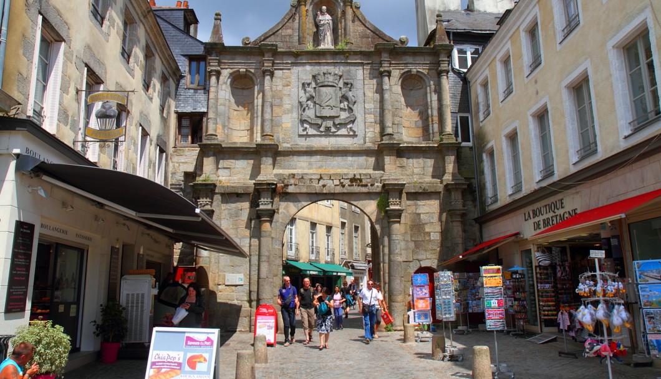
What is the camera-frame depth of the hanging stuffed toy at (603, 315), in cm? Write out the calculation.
Edge pixels: (603, 301), (603, 324)
True span across the line of sight ≈ 27.5 cm
Span in pixels = 324 - 301 = 23 px
Focal length ≈ 530 px
Distance = focal length * true span / span in pixels = 530 * 27.5 / 23 = 633.7 cm
